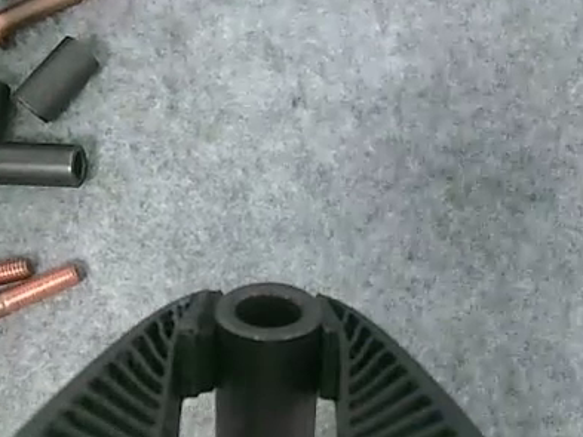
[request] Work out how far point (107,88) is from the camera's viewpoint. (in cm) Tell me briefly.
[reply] Point (107,88) is at a depth of 29 centimeters.
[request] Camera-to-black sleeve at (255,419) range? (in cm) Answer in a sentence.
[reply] The black sleeve at (255,419) lies at roughly 13 centimeters from the camera.
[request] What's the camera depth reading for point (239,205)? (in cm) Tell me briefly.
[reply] The depth of point (239,205) is 28 centimeters.
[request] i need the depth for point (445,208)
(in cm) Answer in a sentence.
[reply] In this image, the depth of point (445,208) is roughly 28 centimeters.
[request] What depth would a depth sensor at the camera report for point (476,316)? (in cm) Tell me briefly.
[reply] In camera coordinates, point (476,316) has a depth of 27 centimeters.
